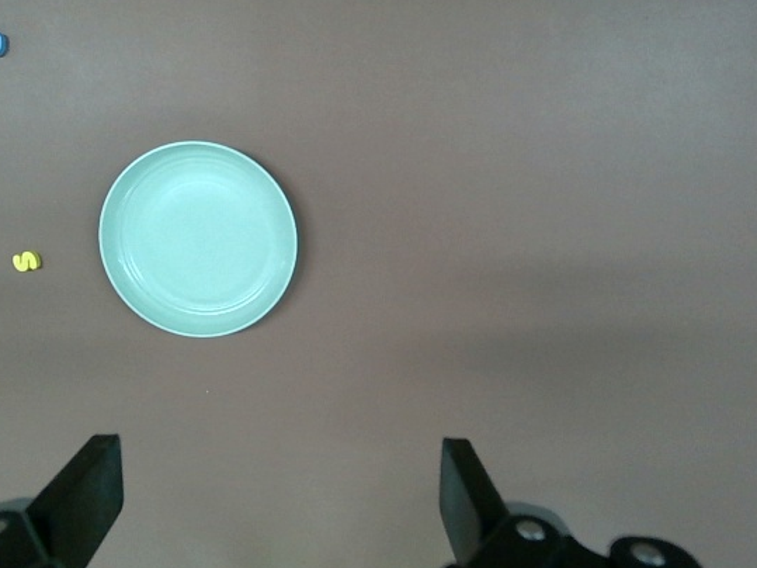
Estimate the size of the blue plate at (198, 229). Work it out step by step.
Physical span ≈ 19.8 cm
Opposite edges: (100, 239), (297, 239)
Span in pixels = 297 - 100 = 197 px
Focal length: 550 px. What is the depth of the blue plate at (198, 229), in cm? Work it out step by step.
Depth = focal length · physical span / span in pixels = 550 · 19.8 / 197 = 55.3 cm
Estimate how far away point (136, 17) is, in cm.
52.7
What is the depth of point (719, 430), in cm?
59.7
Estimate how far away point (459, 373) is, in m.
0.59
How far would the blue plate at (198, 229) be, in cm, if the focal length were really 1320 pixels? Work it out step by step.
Depth = focal length · physical span / span in pixels = 1320 · 19.8 / 197 = 132.7 cm
